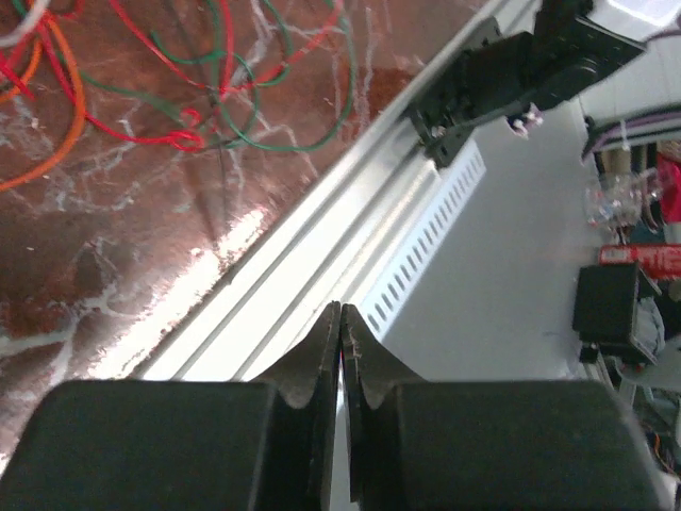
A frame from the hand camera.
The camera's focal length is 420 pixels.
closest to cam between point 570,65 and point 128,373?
point 128,373

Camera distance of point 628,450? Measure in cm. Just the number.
3.1

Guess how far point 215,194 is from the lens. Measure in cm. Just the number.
23.3

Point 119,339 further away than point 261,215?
No.

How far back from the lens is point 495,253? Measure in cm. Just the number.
44.3

